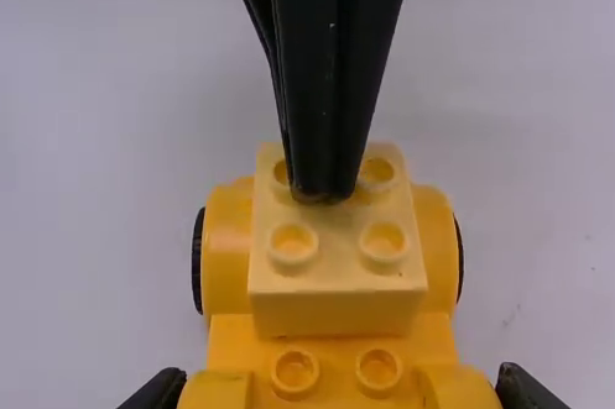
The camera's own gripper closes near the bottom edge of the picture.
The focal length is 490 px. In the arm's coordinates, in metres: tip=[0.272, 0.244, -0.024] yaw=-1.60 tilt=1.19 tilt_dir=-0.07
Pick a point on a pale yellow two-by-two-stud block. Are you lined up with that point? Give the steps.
Pale yellow two-by-two-stud block: pixel (338, 272)
Going straight down, the gripper lands at: (340, 394)
Gap right in the image ≈ -0.002 m
Gap up in the image ≈ 0.014 m
Image right, in the arm's axes = (cos(yaw), sin(yaw)) = (cos(-1.60), sin(-1.60)) = (-0.029, -1.000)
Image up, in the arm's axes = (-sin(yaw), cos(yaw)) = (1.000, -0.029)
Move = gap right × image right + gap up × image up = -0.002 × (-0.029, -1.000) + 0.014 × (1.000, -0.029) = (0.014, 0.002) m
Target = tip + move = (0.272, 0.244) + (0.014, 0.002) = (0.286, 0.246) m
Length of the move = √(0.014² + 0.002²) = 0.014 m
Lined up (within 0.02 m)? 0.014 < 0.02, so yes
